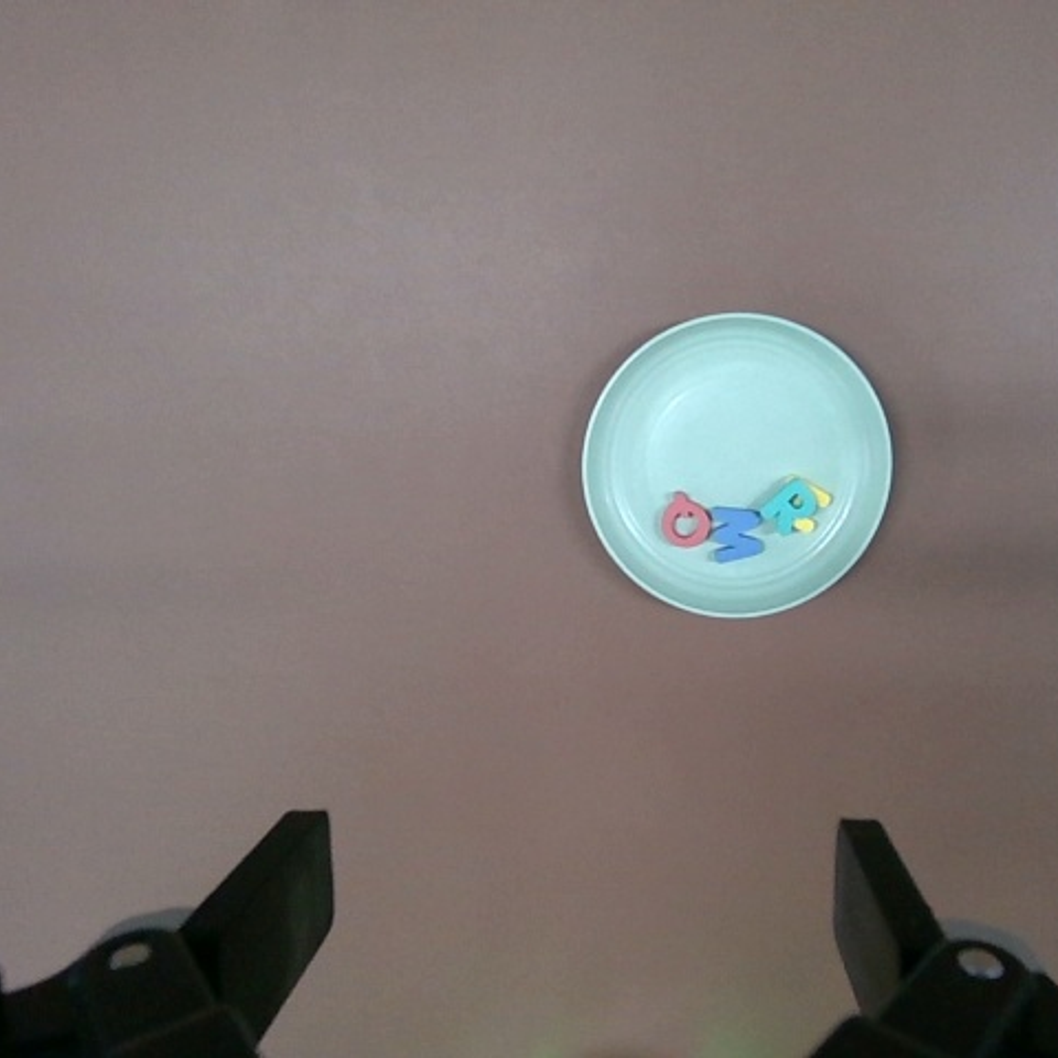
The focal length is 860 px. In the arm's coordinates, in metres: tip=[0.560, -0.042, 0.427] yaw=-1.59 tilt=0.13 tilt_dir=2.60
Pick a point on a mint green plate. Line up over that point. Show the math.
Mint green plate: pixel (737, 463)
Going straight down, the gripper lands at: (664, 507)
Gap right in the image ≈ 0.049 m
Gap up in the image ≈ 0.029 m
Image right, in the arm's axes = (cos(yaw), sin(yaw)) = (cos(-1.59), sin(-1.59)) = (-0.019, -1.000)
Image up, in the arm's axes = (-sin(yaw), cos(yaw)) = (1.000, -0.019)
Move = gap right × image right + gap up × image up = 0.049 × (-0.019, -1.000) + 0.029 × (1.000, -0.019) = (0.028, -0.050) m
New position = tip + move = (0.560, -0.042) + (0.028, -0.050) = (0.588, -0.092) m
Length of the move = √(0.028² + (-0.050)²) = 0.057 m
Lined up to begin with (within 0.02 m)? 0.057 ≥ 0.02, so no
